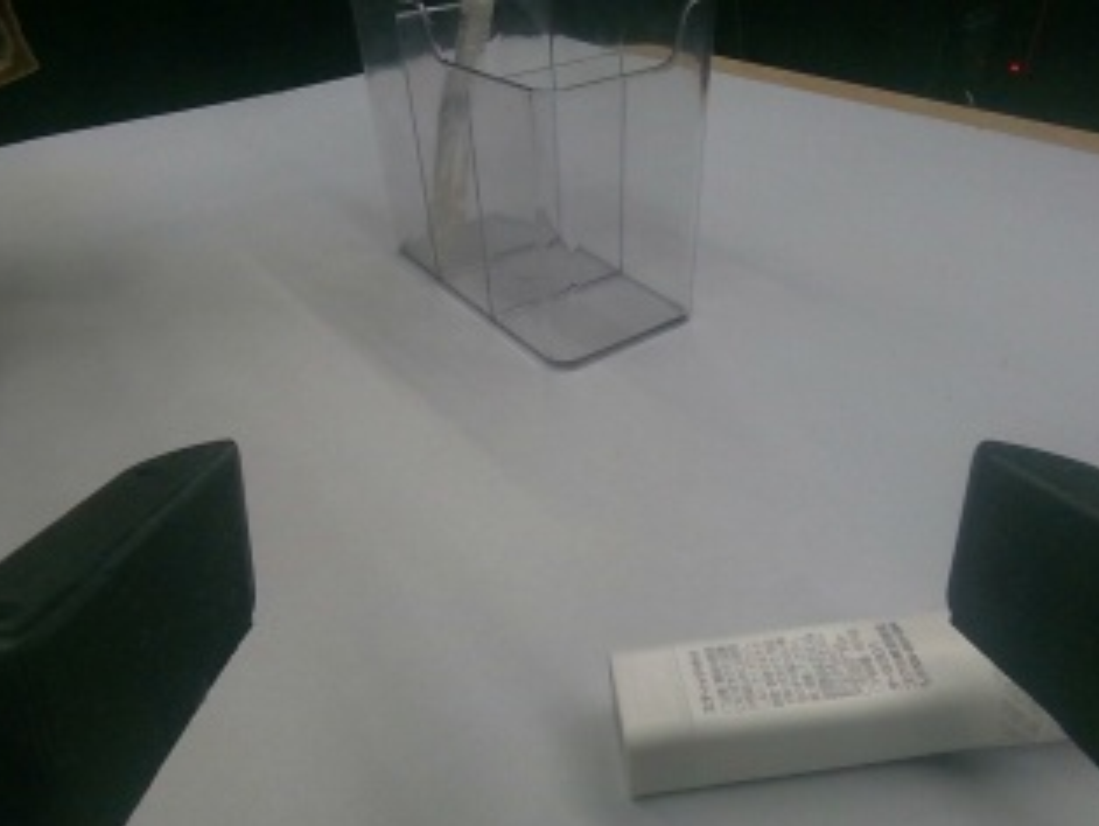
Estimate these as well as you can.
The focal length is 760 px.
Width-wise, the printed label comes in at 0.5 in.
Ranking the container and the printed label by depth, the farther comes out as the container.
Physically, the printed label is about 1.5 in in length.
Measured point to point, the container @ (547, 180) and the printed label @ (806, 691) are 5.7 in apart.
